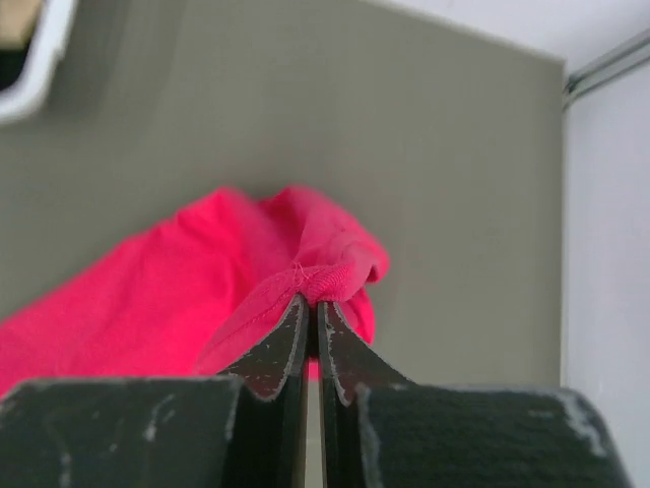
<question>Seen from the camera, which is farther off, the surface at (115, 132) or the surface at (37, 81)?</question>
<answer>the surface at (115, 132)</answer>
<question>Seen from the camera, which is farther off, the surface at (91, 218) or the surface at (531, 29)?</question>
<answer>the surface at (531, 29)</answer>
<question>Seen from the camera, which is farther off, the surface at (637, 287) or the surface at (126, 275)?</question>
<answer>the surface at (637, 287)</answer>
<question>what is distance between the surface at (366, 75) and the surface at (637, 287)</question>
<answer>approx. 16.6 inches</answer>
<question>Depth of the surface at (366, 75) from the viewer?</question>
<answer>approx. 18.6 inches</answer>
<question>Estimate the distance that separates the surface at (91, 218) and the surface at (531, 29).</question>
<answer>approx. 23.2 inches</answer>
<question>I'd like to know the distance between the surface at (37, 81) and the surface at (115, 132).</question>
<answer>approx. 4.2 inches</answer>
